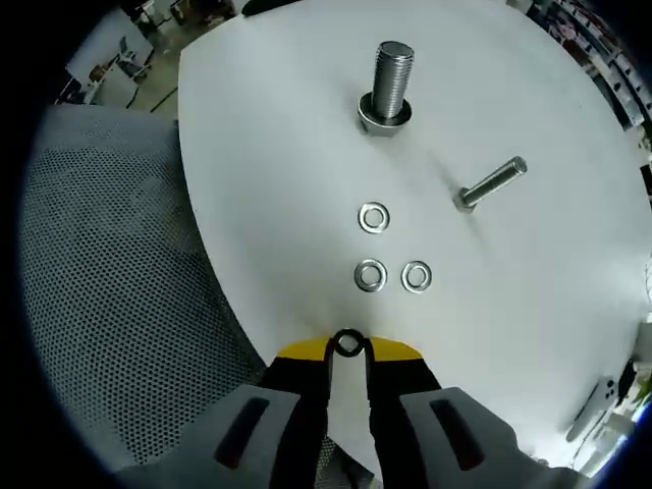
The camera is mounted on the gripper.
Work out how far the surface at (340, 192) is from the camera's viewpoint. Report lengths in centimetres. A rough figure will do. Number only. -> 13
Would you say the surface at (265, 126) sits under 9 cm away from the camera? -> No.
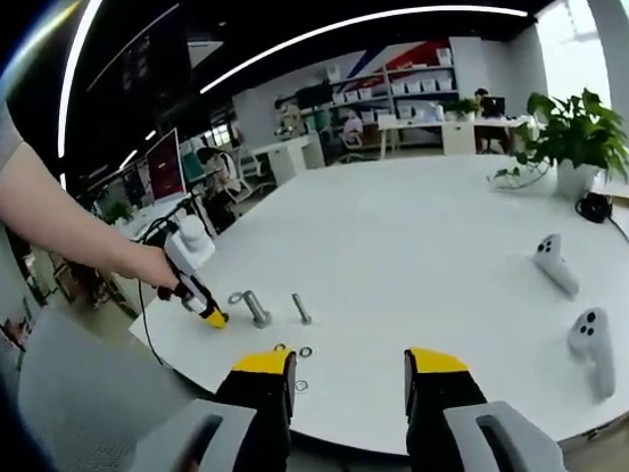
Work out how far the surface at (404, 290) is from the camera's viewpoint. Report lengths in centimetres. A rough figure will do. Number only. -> 37
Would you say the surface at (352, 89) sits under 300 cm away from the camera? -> No.
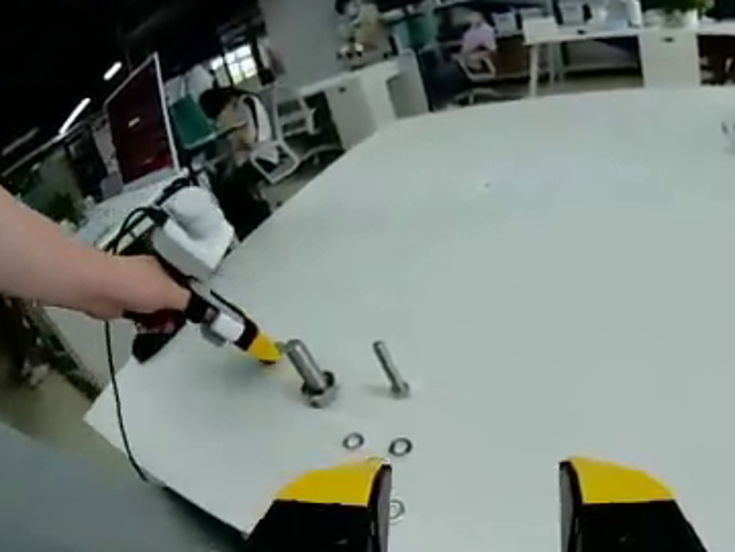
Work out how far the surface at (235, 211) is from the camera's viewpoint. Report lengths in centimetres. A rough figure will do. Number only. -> 258
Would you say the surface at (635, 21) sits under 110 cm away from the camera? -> No.
